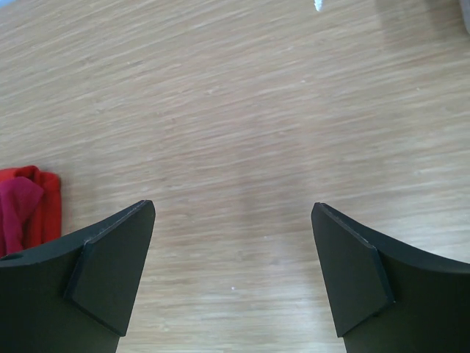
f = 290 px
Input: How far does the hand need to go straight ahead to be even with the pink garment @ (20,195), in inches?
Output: around 4.3 inches
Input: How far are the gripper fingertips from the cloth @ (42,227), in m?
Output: around 0.313 metres
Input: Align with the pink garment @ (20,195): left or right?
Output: left
